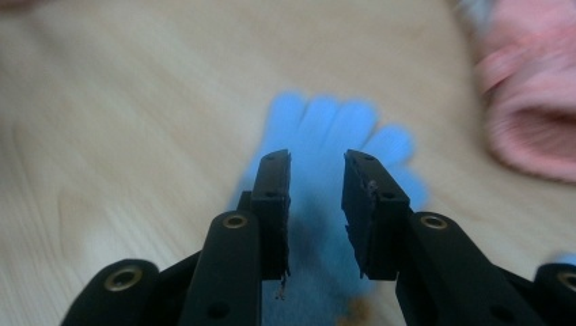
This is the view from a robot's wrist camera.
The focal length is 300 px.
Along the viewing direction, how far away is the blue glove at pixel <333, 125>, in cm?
15.7 cm
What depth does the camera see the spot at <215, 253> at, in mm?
62 mm
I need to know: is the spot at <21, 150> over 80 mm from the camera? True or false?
true
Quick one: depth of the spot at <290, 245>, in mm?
129 mm
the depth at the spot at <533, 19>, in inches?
5.8 in
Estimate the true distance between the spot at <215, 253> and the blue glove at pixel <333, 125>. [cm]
11.0 cm
